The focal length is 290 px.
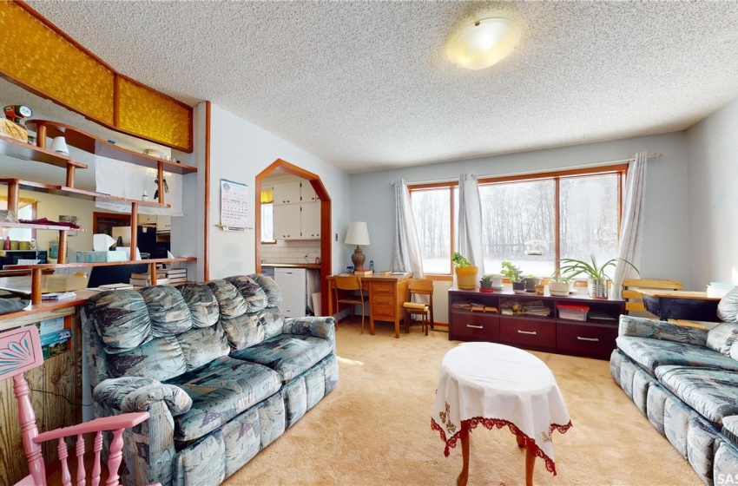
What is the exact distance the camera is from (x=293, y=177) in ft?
15.8

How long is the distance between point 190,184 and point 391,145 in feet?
7.38

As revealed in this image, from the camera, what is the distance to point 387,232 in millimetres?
4699

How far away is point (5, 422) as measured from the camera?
143 centimetres

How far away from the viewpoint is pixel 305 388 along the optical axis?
6.79 feet

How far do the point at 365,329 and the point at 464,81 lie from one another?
3368 mm

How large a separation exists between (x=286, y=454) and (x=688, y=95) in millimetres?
4058

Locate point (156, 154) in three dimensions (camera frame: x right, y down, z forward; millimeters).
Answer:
(-1756, -729, 2381)

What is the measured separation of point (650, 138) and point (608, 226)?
1052 millimetres

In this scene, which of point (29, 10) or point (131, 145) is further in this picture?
point (131, 145)

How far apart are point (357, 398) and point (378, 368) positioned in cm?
59

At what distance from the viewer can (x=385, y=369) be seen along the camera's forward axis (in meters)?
2.85

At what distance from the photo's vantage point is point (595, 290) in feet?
10.4

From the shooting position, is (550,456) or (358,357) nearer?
(550,456)

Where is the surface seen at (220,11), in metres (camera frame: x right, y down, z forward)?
(-0.79, -1.23, 1.54)

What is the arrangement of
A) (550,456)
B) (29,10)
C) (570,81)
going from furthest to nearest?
(570,81)
(29,10)
(550,456)

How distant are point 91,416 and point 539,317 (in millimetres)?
3968

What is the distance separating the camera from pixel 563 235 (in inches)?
147

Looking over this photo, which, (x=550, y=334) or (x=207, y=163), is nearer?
(x=207, y=163)

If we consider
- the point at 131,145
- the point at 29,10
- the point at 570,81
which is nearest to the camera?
the point at 29,10

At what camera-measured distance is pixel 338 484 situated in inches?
58.9

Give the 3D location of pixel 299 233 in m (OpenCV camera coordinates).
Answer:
(-1.14, -0.17, 4.77)

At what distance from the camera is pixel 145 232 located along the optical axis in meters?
5.15
